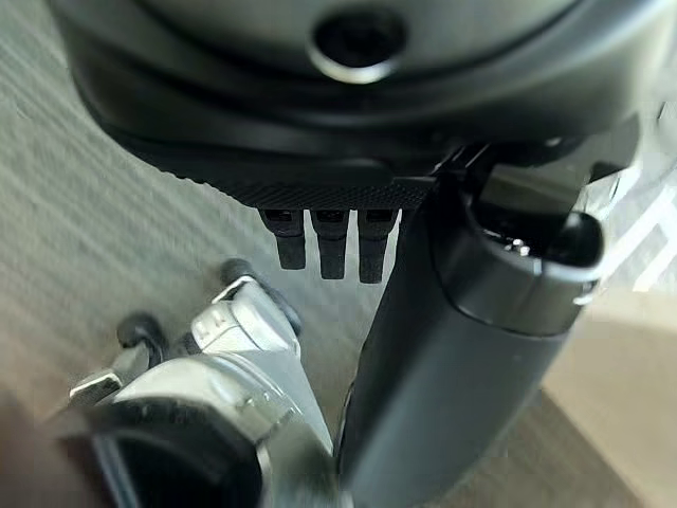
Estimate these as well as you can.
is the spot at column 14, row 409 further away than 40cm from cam yes
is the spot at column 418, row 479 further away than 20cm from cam no
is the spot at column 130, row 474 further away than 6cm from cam yes
